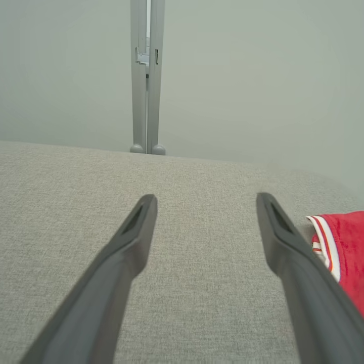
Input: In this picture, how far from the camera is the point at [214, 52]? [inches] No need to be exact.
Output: 25 inches
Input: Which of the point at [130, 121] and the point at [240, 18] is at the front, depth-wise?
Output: the point at [240, 18]
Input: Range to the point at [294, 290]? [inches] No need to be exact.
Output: 3 inches
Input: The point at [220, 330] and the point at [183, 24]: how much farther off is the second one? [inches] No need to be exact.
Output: 16 inches
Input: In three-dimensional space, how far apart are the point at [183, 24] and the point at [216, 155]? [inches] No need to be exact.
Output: 14 inches
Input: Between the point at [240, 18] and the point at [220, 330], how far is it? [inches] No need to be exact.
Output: 26 inches
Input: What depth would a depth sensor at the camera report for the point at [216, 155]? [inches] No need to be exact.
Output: 31 inches
